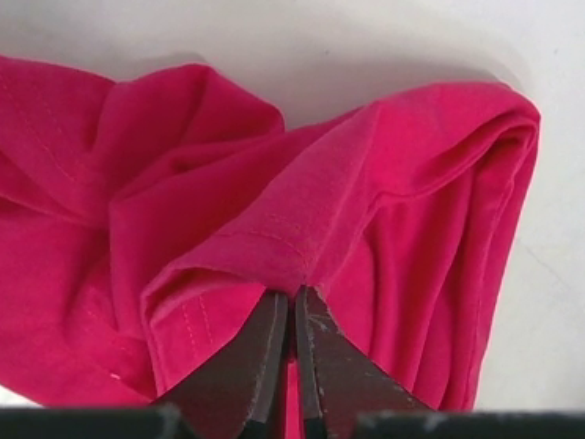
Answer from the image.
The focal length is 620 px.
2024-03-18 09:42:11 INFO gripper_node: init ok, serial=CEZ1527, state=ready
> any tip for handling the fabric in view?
pinch a raised fold, lift slowly
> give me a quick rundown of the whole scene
A crumpled bright pink cloth with visible stitching lies on a pale surface. Dark gripper fingers come in from the bottom edge and meet at a raised fold of the fabric. The upper part of the view and the right side are mostly bare surface.
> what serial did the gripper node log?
The gripper node logged serial CEZ1527.
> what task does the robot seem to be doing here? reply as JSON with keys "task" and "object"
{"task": "grasping or manipulating fabric", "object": "pink cloth"}
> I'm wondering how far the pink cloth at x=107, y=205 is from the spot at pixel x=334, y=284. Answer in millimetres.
98
